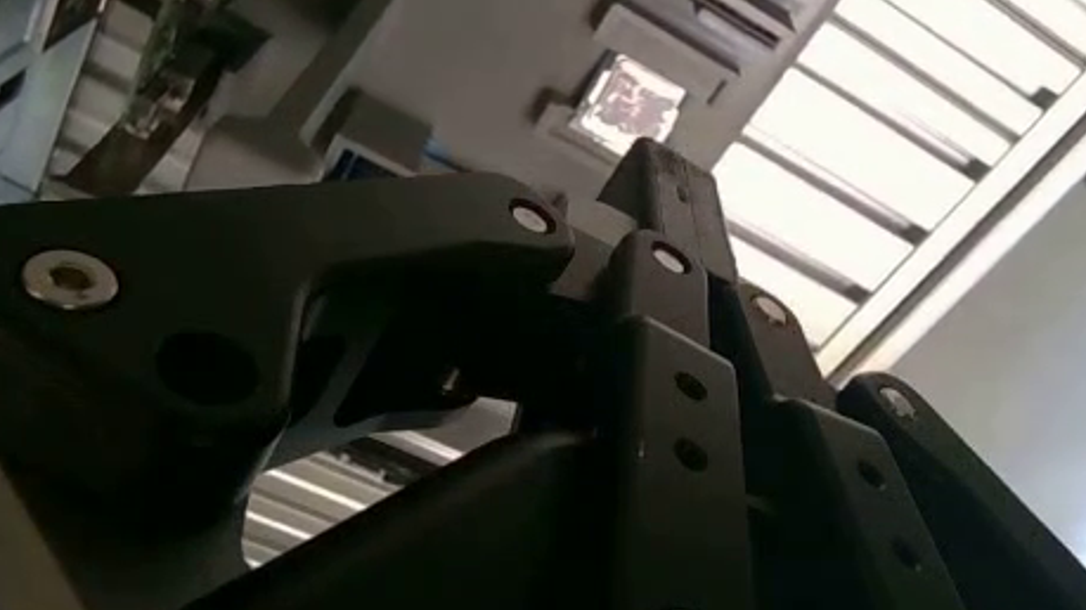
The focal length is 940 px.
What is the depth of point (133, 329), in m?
0.07
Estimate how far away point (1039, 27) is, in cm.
36.5
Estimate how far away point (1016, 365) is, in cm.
95.1
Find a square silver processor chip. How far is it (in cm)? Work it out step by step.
Location: (635, 102)
Opposite edges: (592, 88), (671, 134)
Apparent span = √((671 - 592)² + (134 - 88)²) = 91 px
True span ≈ 3.7 cm
Depth = focal length × true span / apparent span = 940 × 3.7 / 91 = 38.2 cm
